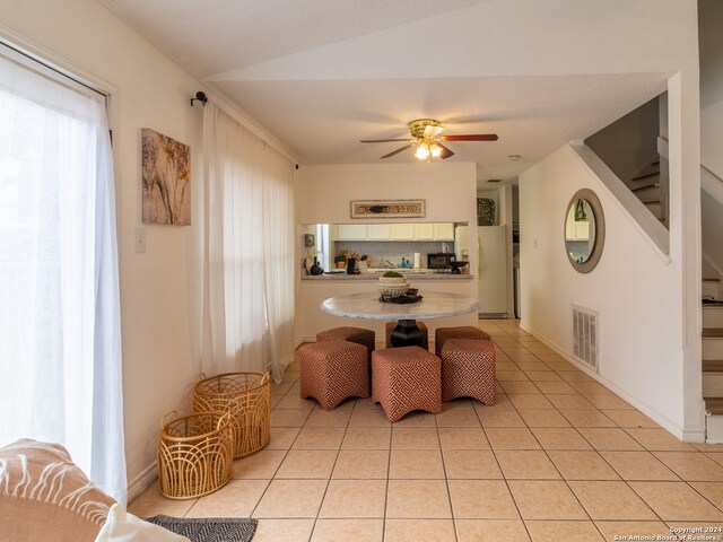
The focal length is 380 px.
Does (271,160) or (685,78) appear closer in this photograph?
(685,78)

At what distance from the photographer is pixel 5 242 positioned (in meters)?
1.32

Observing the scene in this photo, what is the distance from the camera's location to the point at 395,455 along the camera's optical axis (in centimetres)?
228

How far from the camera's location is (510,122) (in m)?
3.35

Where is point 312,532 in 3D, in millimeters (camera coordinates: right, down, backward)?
(-214, 1140, -1676)

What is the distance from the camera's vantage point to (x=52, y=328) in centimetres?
150

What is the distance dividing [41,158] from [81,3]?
2.44 ft

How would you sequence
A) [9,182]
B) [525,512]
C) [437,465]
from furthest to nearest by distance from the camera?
[437,465] → [525,512] → [9,182]

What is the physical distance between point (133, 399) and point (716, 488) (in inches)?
116

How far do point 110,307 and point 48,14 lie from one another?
118 centimetres

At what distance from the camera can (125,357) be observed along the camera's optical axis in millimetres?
1882

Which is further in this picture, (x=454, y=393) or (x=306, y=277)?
(x=306, y=277)

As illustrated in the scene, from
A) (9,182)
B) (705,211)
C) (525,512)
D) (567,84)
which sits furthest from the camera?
(705,211)

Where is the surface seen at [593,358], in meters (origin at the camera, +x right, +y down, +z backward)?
(2.16, 0.82, -3.58)

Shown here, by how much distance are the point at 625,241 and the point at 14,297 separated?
3761 millimetres

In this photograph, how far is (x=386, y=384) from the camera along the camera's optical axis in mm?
2760

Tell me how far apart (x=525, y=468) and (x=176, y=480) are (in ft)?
6.05

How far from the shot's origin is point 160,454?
1.93 m

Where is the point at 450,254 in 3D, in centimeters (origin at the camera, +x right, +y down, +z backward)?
(131, -24, -570)

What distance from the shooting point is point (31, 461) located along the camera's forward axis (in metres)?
0.79

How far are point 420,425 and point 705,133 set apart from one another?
369 centimetres

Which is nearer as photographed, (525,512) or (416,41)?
(525,512)

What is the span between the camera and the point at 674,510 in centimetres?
175
